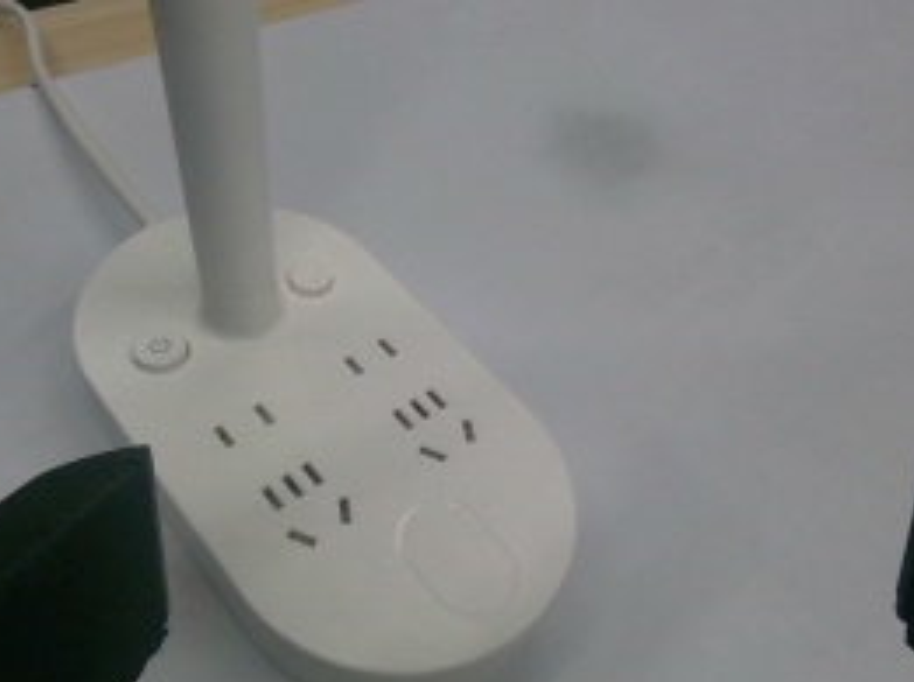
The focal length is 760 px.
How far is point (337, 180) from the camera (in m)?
0.324
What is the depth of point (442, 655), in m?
0.187
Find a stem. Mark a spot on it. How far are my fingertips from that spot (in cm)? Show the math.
Where the fingertips would meet: at (527, 470), depth ≈ 11.4 cm
Stem: at (218, 159), depth ≈ 17.8 cm
Ahead = object depth - fingertip depth = 17.8 - 11.4 = 6.4 cm
Right of the fingertips ≈ -6.7 cm
Down from the fingertips ≈ -6.9 cm
Total distance = √(ahead² + right² + down²) = √(6.4² + (-6.7)² + (-6.9)²) = 11.6 cm
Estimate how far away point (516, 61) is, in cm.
39.4
